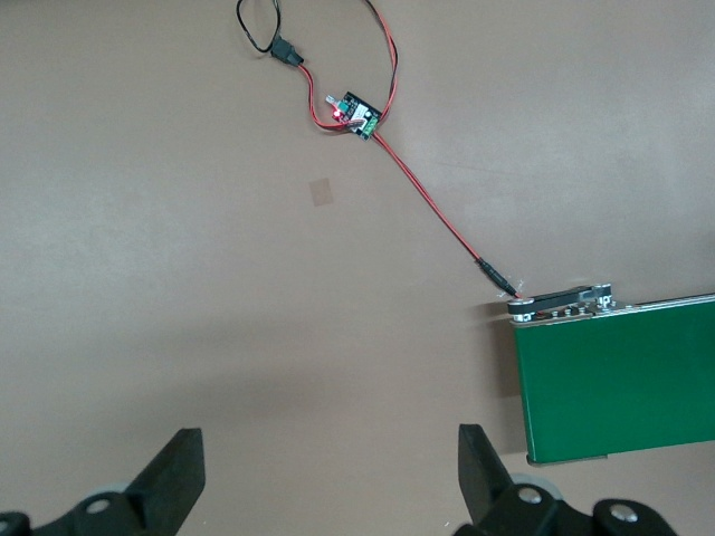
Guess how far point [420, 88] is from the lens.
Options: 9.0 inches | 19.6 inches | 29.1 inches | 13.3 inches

19.6 inches

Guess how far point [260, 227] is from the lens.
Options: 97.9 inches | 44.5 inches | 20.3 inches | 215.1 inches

20.3 inches

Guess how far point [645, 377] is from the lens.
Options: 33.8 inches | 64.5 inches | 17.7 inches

17.7 inches

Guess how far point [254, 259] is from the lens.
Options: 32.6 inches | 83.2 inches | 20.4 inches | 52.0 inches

20.4 inches

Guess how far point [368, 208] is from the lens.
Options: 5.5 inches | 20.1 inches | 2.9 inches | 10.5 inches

20.1 inches

